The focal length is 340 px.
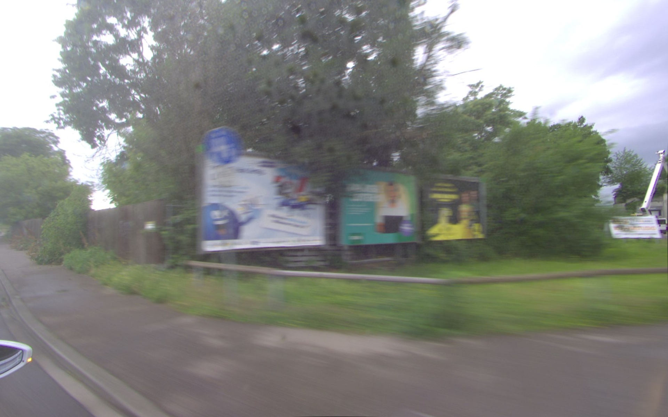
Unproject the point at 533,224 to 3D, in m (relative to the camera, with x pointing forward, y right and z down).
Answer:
(14.70, 8.57, 0.39)

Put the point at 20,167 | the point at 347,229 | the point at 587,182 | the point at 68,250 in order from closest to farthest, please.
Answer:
the point at 347,229, the point at 68,250, the point at 587,182, the point at 20,167

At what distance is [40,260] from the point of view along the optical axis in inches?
526

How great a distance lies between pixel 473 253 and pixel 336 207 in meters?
6.16

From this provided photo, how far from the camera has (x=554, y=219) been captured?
13971 millimetres

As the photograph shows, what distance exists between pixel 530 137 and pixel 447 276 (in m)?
10.3

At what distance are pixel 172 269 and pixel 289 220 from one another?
3.35 meters

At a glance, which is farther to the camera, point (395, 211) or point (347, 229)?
point (395, 211)

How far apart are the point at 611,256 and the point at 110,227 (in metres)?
19.8

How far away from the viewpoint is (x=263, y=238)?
9.61m

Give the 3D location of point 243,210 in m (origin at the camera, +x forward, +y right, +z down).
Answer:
(9.30, -2.49, -0.11)

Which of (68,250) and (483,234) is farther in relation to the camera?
(483,234)

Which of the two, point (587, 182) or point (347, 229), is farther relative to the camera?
point (587, 182)

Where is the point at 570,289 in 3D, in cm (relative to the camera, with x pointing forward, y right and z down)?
(684, 473, 143)

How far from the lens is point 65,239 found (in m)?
13.6

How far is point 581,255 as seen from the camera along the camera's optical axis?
1392cm

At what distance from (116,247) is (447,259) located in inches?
457

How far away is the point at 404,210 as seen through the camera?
42.3 ft

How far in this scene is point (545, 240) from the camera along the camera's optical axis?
14.4m

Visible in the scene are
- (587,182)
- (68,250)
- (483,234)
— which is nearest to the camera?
(68,250)

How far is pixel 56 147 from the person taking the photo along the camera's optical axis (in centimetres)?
4444

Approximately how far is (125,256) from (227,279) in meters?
3.99

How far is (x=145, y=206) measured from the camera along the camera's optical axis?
9.25 metres
